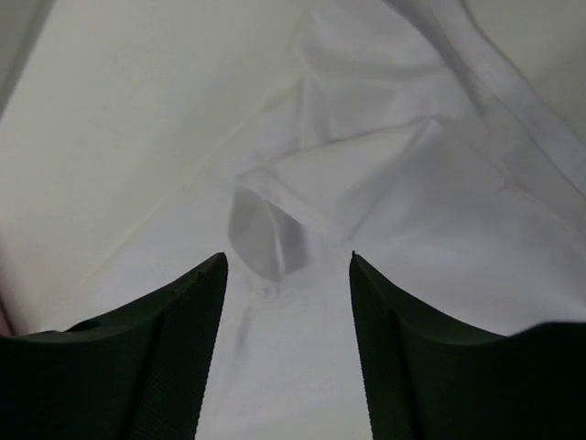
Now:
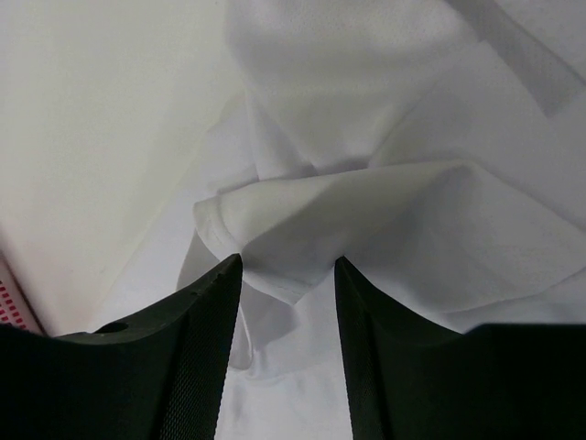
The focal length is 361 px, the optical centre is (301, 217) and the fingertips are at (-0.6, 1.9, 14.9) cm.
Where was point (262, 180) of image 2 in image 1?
[304, 149]
